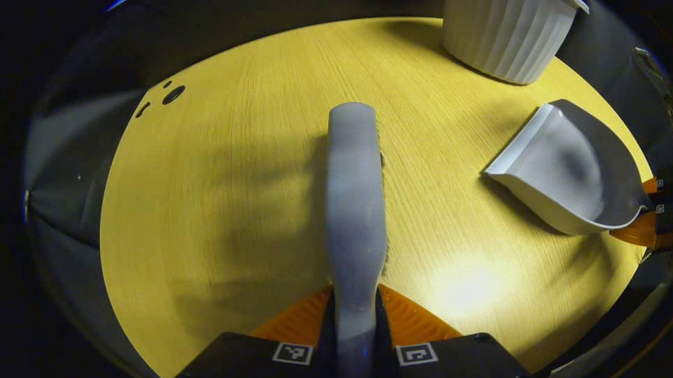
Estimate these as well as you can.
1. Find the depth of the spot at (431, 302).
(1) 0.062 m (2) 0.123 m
(2)
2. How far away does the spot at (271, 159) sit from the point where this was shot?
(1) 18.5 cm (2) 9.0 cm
(1)
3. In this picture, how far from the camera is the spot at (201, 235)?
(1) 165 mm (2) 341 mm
(1)
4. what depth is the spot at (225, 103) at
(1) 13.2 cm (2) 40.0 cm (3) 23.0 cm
(3)
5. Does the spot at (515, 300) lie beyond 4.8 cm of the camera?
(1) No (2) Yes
(2)
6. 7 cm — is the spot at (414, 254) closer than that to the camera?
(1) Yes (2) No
(2)
